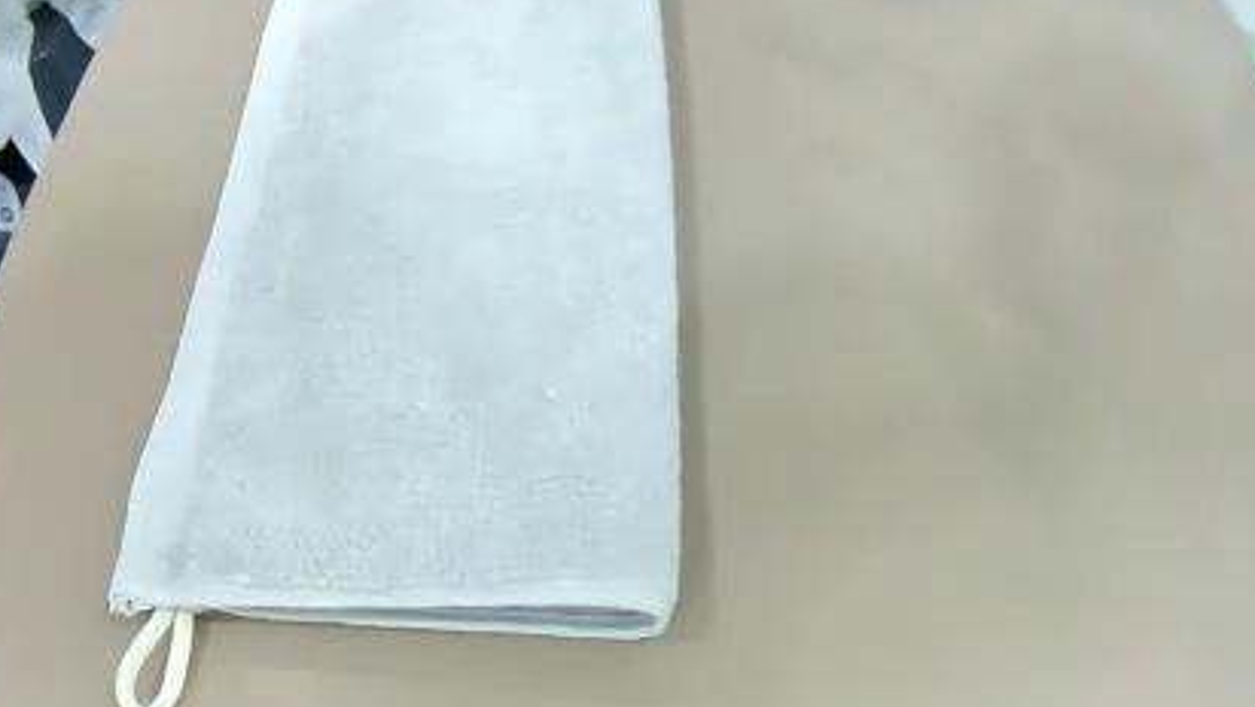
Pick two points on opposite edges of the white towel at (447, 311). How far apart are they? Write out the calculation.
Real span ~ 17.8 cm
Edge pixels: (184, 325), (677, 299)
Apparent span = sqrt((677 - 184)**2 + (325 - 299)**2) = 494 px
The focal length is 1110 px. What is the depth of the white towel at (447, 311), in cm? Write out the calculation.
Distance = focal length * real span / apparent span = 1110 * 17.8 / 494 = 40.0 cm
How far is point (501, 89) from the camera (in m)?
0.44
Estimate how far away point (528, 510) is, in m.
0.35
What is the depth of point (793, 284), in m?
0.39
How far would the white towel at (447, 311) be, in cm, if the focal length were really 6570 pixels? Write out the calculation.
Distance = focal length * real span / apparent span = 6570 * 17.8 / 494 = 236.7 cm
